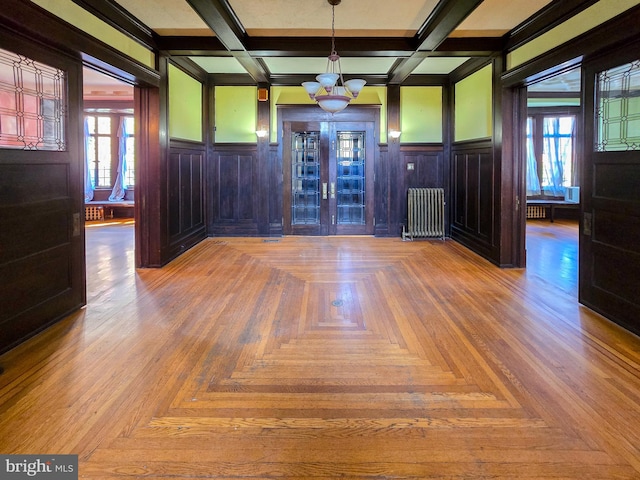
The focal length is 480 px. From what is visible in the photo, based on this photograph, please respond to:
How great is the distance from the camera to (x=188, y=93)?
7891 mm

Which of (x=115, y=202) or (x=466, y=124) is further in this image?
(x=115, y=202)

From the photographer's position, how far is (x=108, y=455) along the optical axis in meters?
2.24

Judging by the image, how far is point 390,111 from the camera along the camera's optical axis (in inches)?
363

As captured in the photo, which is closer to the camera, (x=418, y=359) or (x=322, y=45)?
(x=418, y=359)

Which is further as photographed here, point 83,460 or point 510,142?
point 510,142

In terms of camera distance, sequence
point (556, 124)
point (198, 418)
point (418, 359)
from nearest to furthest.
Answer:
point (198, 418) < point (418, 359) < point (556, 124)

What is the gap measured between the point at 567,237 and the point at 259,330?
731cm

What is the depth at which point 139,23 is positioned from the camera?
5.60 metres

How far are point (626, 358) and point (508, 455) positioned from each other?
1713mm

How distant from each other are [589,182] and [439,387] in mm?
2787

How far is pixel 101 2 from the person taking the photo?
4.66 meters

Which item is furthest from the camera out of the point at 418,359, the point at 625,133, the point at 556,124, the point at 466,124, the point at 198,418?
the point at 556,124

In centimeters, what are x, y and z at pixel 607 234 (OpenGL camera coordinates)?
(256, 5, -426)

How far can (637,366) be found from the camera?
3230 mm

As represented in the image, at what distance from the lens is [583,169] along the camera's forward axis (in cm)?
458

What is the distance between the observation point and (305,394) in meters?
2.88

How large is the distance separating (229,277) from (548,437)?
4.32 metres

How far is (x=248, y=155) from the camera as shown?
9305mm

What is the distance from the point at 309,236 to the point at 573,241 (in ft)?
15.9

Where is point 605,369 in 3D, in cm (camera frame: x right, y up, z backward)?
(191, -86, -319)

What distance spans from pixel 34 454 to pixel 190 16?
15.7 feet

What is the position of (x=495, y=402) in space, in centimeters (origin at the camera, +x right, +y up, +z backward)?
(101, -94, -275)
